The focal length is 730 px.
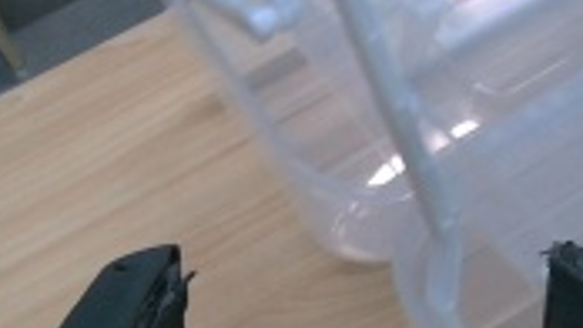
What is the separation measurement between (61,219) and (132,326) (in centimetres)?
32.0

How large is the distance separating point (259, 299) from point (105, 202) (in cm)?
11.0

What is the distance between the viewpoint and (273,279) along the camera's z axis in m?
0.332

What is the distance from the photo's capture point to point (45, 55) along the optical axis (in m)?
1.510

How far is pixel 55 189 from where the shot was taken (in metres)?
0.399

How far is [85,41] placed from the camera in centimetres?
150.9

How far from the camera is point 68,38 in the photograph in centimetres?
152.8

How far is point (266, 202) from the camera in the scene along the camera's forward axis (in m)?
0.362

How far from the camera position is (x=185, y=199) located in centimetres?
37.5

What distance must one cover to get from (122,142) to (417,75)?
0.542 feet

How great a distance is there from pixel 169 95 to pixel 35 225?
0.107 meters

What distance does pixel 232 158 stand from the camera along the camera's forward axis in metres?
0.387

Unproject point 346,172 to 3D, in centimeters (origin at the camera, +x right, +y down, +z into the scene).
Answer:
(2.7, 0.5, 36.3)

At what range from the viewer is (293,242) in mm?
343

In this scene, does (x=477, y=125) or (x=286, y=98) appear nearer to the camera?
(x=477, y=125)

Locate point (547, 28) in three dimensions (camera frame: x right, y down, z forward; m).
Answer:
(0.134, -0.070, 0.393)

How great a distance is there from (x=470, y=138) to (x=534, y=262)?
0.075 metres

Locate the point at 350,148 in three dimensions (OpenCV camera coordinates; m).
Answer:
(0.030, -0.007, 0.373)

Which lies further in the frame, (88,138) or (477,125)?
(88,138)

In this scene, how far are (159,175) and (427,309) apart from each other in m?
0.224
